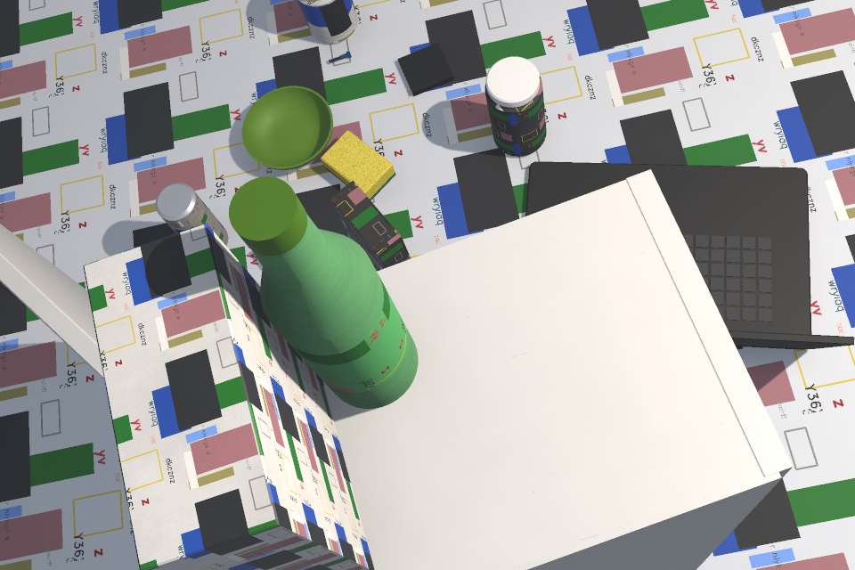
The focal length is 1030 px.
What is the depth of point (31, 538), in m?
1.312
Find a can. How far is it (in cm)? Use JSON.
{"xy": [186, 210], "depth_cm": 129.3}
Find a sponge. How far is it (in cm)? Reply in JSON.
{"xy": [358, 164], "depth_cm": 139.7}
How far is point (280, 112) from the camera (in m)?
1.472
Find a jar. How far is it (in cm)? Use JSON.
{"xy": [516, 106], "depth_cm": 127.7}
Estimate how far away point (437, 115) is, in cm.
144.2
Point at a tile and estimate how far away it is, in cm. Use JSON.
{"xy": [426, 69], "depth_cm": 145.9}
